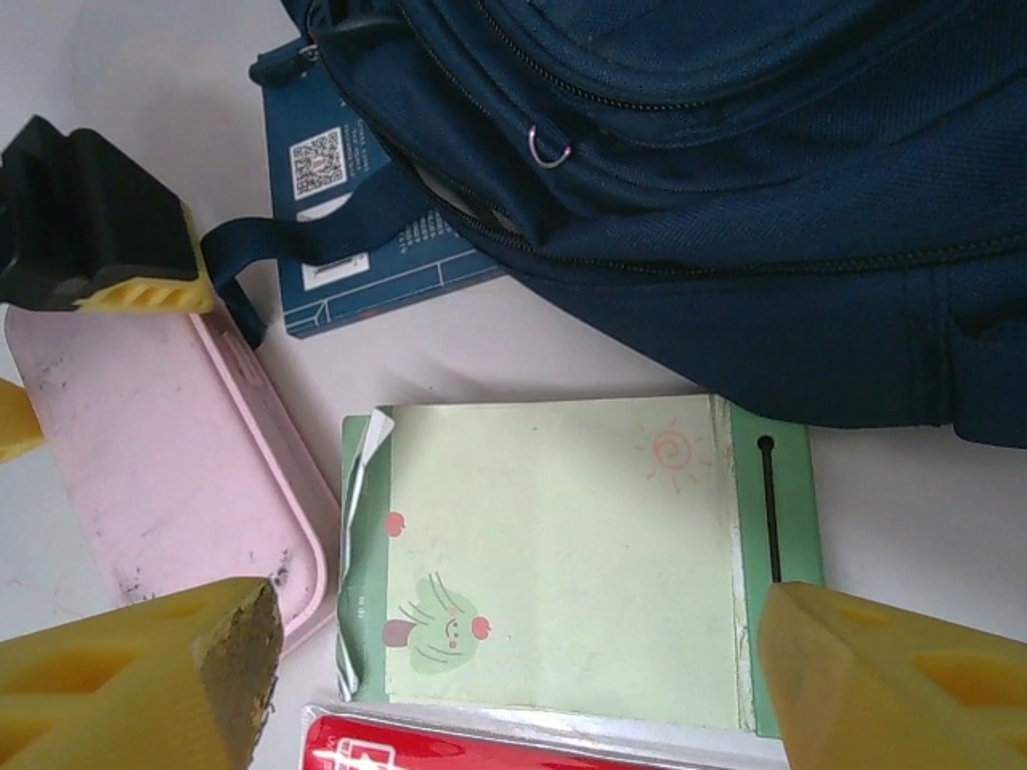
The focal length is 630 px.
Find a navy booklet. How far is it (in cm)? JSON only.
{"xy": [305, 117], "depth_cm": 25.8}
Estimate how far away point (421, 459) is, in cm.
20.2
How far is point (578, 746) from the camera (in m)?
0.191
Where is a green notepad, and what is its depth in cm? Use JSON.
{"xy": [564, 555], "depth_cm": 18.8}
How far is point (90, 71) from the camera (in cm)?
32.9
